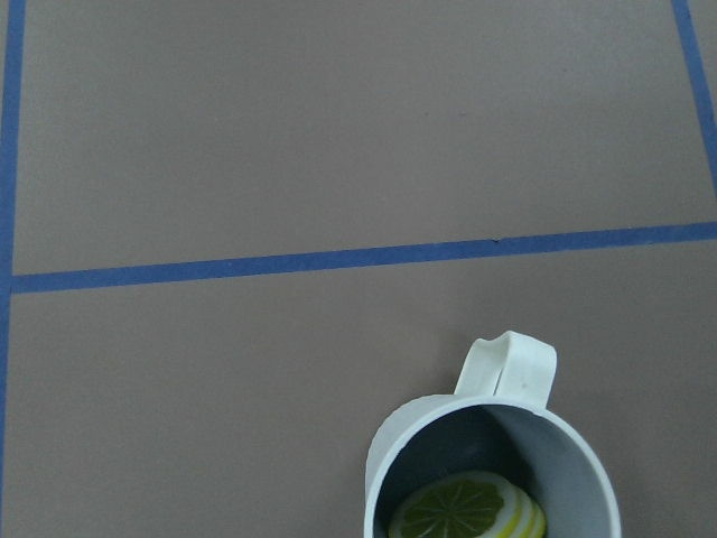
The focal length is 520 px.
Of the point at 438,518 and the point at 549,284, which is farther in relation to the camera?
the point at 549,284

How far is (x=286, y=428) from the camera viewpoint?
26.6 cm

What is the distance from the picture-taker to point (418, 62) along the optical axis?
0.308 meters

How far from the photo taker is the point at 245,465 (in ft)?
0.860

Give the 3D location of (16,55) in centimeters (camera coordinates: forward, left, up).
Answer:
(30.4, 20.1, 12.7)

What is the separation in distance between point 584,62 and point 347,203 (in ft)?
0.545

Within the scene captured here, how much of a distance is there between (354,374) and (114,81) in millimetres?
217

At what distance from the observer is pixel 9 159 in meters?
0.291

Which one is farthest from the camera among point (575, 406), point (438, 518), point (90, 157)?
point (90, 157)

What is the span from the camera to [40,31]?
30.7 cm

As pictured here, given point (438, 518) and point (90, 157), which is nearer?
point (438, 518)

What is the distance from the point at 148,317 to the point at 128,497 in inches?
3.52

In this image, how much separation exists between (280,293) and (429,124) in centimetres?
12.8

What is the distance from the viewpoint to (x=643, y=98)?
30.6cm

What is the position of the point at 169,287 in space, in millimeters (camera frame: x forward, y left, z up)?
(279, 101, -8)

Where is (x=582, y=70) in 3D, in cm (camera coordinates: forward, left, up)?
(30.9, -13.2, 12.0)

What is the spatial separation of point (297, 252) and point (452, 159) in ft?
0.335

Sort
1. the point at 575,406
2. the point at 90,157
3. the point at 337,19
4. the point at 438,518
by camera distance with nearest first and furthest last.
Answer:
the point at 438,518
the point at 575,406
the point at 90,157
the point at 337,19

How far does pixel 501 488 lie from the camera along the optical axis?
23.0cm

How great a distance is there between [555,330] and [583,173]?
0.092 meters

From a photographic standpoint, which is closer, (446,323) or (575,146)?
(446,323)

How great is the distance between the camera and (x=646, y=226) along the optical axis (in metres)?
0.291

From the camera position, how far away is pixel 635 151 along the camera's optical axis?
29.9cm
